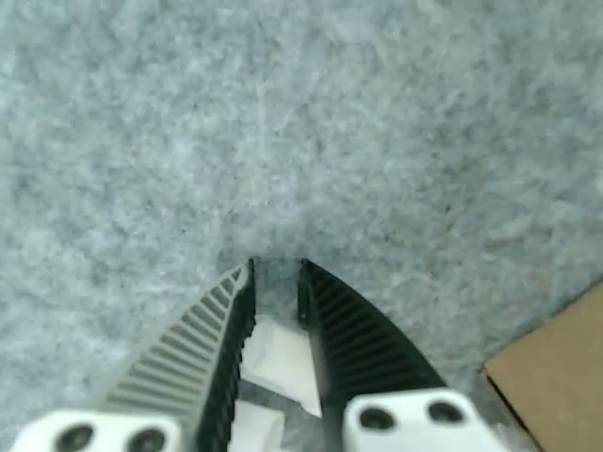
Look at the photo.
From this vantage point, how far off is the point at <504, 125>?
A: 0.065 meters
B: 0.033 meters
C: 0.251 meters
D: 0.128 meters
D

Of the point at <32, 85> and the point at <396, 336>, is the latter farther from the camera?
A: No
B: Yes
A

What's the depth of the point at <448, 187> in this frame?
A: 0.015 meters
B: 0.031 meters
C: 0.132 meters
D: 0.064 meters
C

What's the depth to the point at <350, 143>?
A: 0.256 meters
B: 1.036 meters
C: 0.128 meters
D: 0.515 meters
C

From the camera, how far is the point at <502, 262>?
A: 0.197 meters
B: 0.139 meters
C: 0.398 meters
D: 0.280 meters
B

